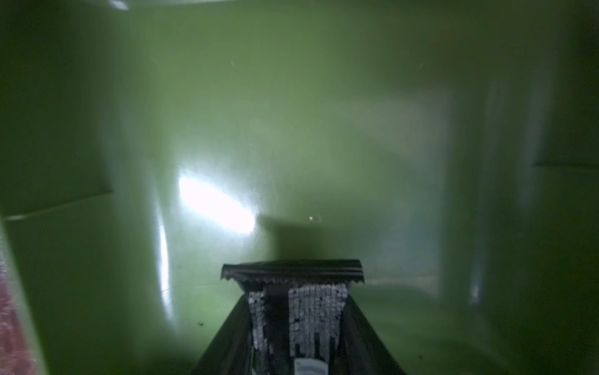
Find which of the black wrapped cookie at (292, 271) and the spot at pixel (168, 152) lies farther from the camera. spot at pixel (168, 152)
Distance of the spot at pixel (275, 117) from the lens? (in centimetres) Leave out the unit. 9.8
Tell me the distance from the camera to the spot at pixel (400, 165). (in centimetres) Leave out the unit. 10.0
For the log: distance between the spot at pixel (465, 228) and the black wrapped cookie at (292, 271)? (in centimetres) Leave out the unit. 8.9
I'm wondering how far the spot at pixel (168, 152) is from the spot at pixel (422, 194). (in centimetres) Leave out the unit. 12.3
Can you tell how far the spot at pixel (422, 194) is from the camera? (in centimetres) Leave out the unit. 10.2
The spot at pixel (362, 198) and the spot at pixel (275, 117): distance? (in centimetres) Leave out the unit. 5.5
How far away does the spot at pixel (465, 228) sit from the point where this was shot? (in centimetres) Leave out the unit. 10.3
